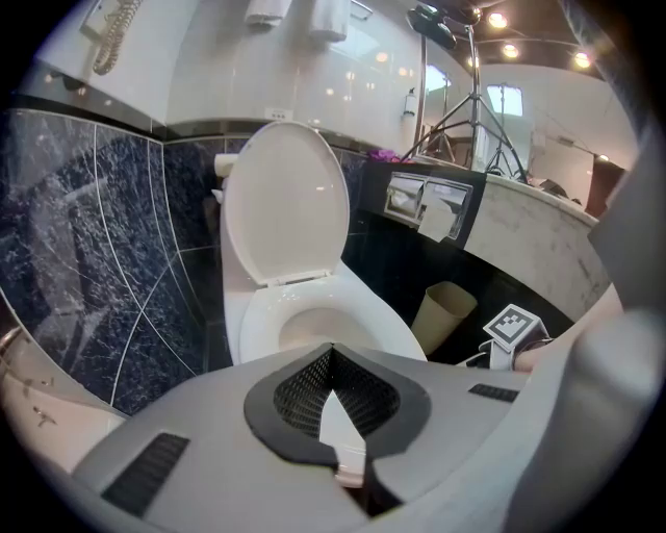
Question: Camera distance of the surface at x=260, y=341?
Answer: 28cm.

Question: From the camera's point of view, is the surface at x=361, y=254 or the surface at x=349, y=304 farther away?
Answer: The surface at x=361, y=254.

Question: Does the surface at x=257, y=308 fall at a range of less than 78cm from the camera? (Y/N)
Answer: Y.

